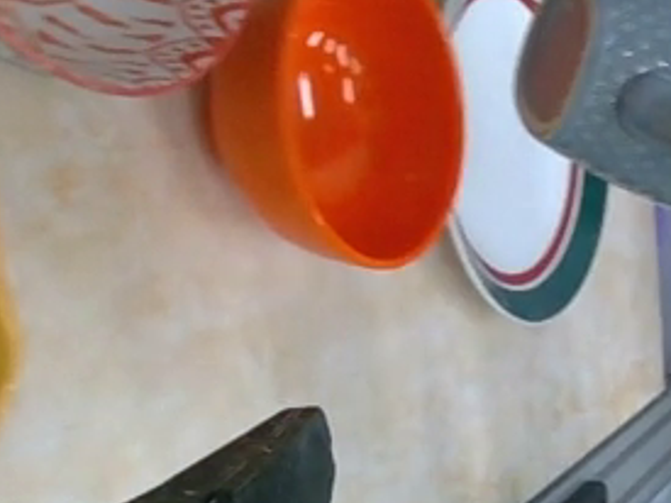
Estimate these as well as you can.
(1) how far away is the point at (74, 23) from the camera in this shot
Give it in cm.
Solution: 32.6 cm.
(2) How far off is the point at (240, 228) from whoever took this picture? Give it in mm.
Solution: 406 mm.
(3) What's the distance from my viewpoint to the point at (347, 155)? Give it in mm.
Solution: 413 mm.
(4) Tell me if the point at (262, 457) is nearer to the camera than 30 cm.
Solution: Yes.
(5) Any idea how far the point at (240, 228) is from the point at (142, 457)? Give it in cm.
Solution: 9.0 cm.
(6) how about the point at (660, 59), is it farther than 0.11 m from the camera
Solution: Yes.
